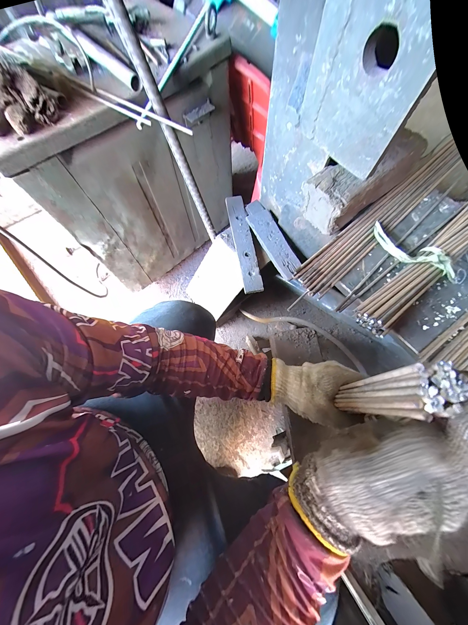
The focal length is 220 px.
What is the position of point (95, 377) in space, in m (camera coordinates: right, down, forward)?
(-0.139, 0.065, 0.222)

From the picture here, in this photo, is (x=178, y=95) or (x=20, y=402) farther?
(x=178, y=95)

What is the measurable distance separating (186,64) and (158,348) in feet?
1.829

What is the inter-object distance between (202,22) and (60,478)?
767 mm

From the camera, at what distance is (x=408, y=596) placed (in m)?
0.491

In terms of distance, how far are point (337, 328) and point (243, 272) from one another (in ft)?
1.417

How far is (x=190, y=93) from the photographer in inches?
18.32

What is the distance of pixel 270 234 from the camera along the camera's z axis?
57.3cm

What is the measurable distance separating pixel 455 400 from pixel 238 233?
54.6cm

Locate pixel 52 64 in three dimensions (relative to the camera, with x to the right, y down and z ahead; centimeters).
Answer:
(-35.8, -48.8, 43.4)

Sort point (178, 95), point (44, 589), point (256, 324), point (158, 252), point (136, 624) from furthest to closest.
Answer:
point (256, 324)
point (158, 252)
point (178, 95)
point (136, 624)
point (44, 589)

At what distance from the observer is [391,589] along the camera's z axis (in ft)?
1.696

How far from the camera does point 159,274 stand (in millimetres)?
784

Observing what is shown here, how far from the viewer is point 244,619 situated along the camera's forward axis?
193 mm

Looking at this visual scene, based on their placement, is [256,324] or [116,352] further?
[256,324]

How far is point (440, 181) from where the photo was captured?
0.469 m

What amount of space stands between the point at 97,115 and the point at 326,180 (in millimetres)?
411

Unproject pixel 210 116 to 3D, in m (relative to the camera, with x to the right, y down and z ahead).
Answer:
(-0.054, -0.459, 0.515)

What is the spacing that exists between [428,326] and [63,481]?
50.6cm

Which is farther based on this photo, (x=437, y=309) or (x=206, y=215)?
(x=206, y=215)

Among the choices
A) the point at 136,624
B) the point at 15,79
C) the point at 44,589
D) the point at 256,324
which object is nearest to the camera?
the point at 44,589

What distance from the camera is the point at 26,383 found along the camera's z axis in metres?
0.161

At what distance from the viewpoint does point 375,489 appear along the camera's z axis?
0.152m
